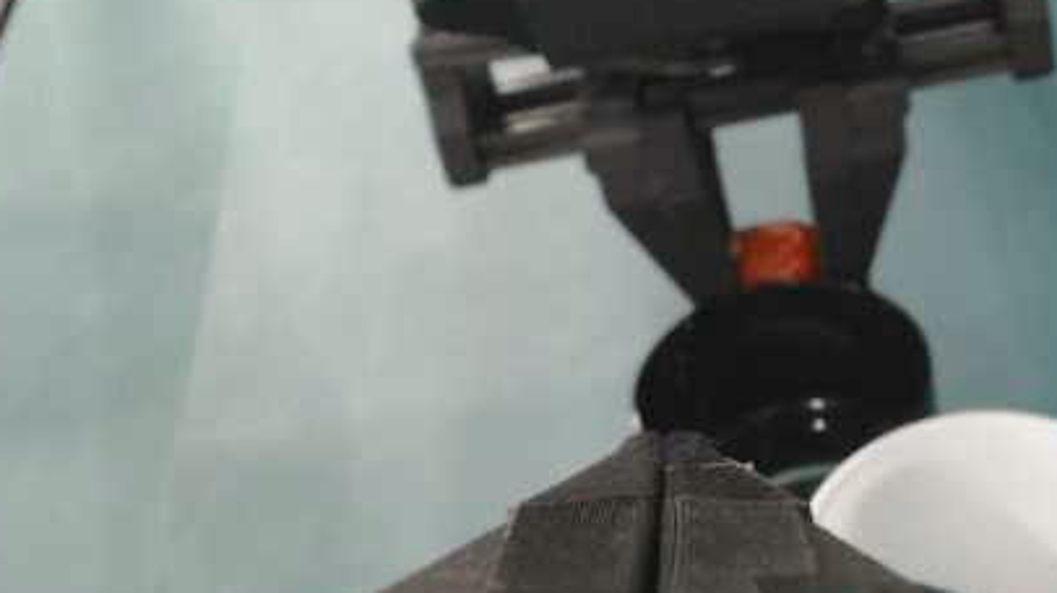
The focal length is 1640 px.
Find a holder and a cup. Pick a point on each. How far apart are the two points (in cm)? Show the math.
Holder: at (782, 381), depth ~ 44.0 cm
Cup: at (1003, 537), depth ~ 37.9 cm
Difference in the image plane ~ 6.4 cm
Depth difference = 44.0 - 37.9 = 6.1 cm
Straight-line distance = sqrt(difference in the image plane**2 + depth difference**2) = sqrt(6.4**2 + 6.1**2) = 8.8 cm
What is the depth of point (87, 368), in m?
0.543
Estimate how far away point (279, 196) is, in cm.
58.7
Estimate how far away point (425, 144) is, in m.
0.593
